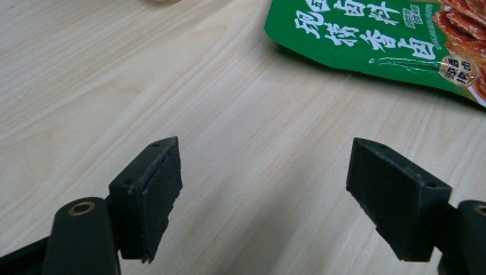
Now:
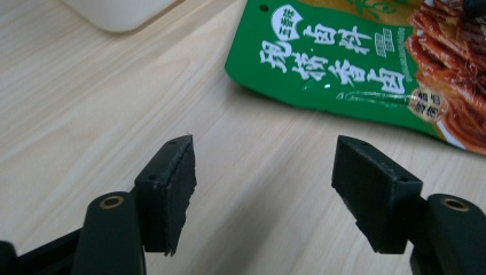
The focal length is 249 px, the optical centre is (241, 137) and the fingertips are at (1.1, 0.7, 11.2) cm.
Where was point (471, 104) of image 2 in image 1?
out of view
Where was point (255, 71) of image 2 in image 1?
[291, 36]
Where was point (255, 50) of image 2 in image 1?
[290, 18]
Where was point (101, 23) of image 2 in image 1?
out of view
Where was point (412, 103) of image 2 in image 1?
[442, 69]
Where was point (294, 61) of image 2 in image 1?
[326, 29]
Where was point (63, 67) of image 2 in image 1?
[109, 29]
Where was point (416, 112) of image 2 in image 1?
[447, 78]
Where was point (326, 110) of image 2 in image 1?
[360, 72]
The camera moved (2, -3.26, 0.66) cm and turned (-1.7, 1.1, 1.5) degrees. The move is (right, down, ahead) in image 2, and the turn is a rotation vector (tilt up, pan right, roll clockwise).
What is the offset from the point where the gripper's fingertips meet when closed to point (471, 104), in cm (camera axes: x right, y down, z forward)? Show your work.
Match in image 1: out of view, so can't triangulate
Estimated depth ≈ 16.3 cm
Right of the camera ≈ 15.2 cm
Down from the camera ≈ -2.1 cm
Offset = (right, down, depth) - fingertips = (15.2, -2.1, 16.3) - (1.1, 0.7, 11.2) = (14.1, -2.8, 5.1) cm
If I closed now, would that point be between the fingertips? no
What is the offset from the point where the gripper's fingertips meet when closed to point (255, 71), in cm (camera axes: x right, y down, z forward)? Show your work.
Match in image 1: (291, 36)
Lens distortion: small
With the camera's turn undone = (291, 36) rotated by (1.7, -1.1, -1.5) degrees = (284, 26)
Parallax in y = 26 - 71 = -45 px
Pixels from centre = 26 - 137 = -111 px
Depth = (focal length × move down - pixels from centre × move ahead) / parallax = (249 × (-3.26) - (-111) × 0.66) / (-45) = (-811.74 - (-73.26)) / (-45) = -738.48 / (-45) = 16.4 cm
Right of the camera = (x - centre x) × depth / focal length = (255 - 241) × 16.4 / 249 = 0.9 cm
Down from the camera = (y - centre y) × depth / focal length = (71 - 137) × 16.4 / 249 = -4.3 cm
Offset = (right, down, depth) - fingertips = (0.9, -4.3, 16.4) - (1.1, 0.7, 11.2) = (-0.2, -5.0, 5.2) cm
If I closed now, would that point be between the fingertips? no
